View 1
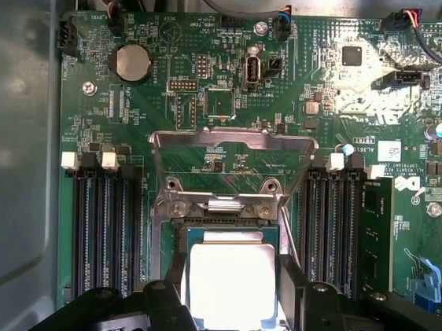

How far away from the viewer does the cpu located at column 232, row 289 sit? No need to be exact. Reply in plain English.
The estimated depth of the cpu located at column 232, row 289 from the camera is 14 cm.

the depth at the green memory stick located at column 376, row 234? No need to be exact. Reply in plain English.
The distance from the camera to the green memory stick located at column 376, row 234 is 16 cm.

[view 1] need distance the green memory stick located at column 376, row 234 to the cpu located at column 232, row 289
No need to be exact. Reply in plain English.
The segment joining the green memory stick located at column 376, row 234 and the cpu located at column 232, row 289 has a length of 8 cm.

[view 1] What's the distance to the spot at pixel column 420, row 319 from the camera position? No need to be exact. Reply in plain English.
From the lens, the spot at pixel column 420, row 319 is about 9 cm away.

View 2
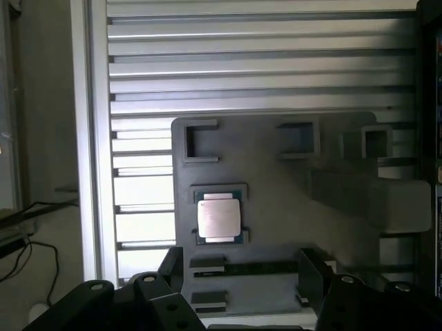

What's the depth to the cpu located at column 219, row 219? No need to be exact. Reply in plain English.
The cpu located at column 219, row 219 is at a depth of 26 cm.

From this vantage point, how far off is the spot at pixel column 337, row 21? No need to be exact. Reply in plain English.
Measured from the camera, the spot at pixel column 337, row 21 is 28 cm away.

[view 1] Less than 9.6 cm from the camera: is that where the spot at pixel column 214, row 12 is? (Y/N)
N

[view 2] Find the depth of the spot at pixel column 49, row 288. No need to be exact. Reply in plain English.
The spot at pixel column 49, row 288 is at a depth of 111 cm.

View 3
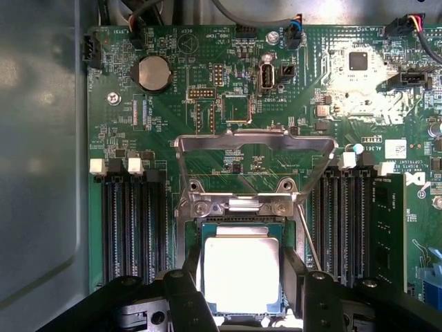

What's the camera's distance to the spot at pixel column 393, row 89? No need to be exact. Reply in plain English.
From where the picture was taken, the spot at pixel column 393, row 89 is about 16 cm away.

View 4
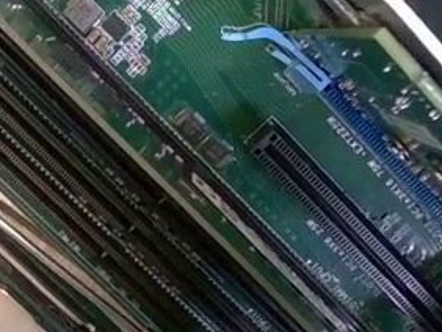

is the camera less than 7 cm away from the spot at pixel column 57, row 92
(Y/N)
N

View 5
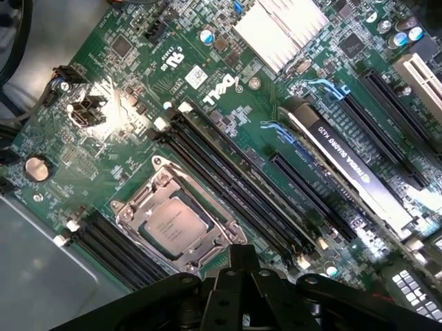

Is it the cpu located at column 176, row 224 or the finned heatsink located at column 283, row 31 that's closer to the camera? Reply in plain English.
Of the two, the cpu located at column 176, row 224 and the finned heatsink located at column 283, row 31, the one nearest the camera is the finned heatsink.

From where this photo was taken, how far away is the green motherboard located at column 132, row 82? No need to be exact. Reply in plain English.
Along the camera's viewing axis, the green motherboard located at column 132, row 82 is 20 cm out.

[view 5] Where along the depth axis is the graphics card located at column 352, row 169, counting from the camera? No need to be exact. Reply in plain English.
From the look of it, the graphics card located at column 352, row 169 is 13 cm from the camera.

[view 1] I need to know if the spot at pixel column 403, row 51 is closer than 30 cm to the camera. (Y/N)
Y

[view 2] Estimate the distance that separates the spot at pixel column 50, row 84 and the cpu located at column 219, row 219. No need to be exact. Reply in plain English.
Between the spot at pixel column 50, row 84 and the cpu located at column 219, row 219, the distance is 113 cm.

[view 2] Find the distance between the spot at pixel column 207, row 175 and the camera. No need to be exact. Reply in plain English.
Looking through the camera, the spot at pixel column 207, row 175 is about 28 cm away.

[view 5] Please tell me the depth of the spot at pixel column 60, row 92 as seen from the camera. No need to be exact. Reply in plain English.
Measured from the camera, the spot at pixel column 60, row 92 is 21 cm away.

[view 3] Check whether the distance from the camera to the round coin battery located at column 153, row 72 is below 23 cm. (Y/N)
Y

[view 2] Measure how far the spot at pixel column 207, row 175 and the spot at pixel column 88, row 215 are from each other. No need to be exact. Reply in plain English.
Measured in 3D, the distance from the spot at pixel column 207, row 175 to the spot at pixel column 88, row 215 is 13 cm.

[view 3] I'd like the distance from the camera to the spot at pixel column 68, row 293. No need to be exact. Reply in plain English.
The distance from the camera to the spot at pixel column 68, row 293 is 14 cm.

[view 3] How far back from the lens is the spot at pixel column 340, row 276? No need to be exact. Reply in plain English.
The spot at pixel column 340, row 276 sits 16 cm from the camera.

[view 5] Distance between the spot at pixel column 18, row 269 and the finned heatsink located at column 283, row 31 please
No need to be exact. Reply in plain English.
A string stretched from the spot at pixel column 18, row 269 to the finned heatsink located at column 283, row 31 would measure 25 cm.

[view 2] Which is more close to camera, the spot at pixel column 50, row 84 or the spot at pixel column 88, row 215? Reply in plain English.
Of the spot at pixel column 50, row 84 and the spot at pixel column 88, row 215, nearest the camera position is the spot at pixel column 88, row 215.

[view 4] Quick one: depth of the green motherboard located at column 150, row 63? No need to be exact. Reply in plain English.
The camera is separated from the green motherboard located at column 150, row 63 by 15 cm.

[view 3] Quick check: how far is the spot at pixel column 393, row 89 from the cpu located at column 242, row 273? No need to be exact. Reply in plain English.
Taking depth into account, the spot at pixel column 393, row 89 and the cpu located at column 242, row 273 are 14 cm apart.

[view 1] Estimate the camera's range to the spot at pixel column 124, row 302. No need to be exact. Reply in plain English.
The distance from the camera to the spot at pixel column 124, row 302 is 10 cm.

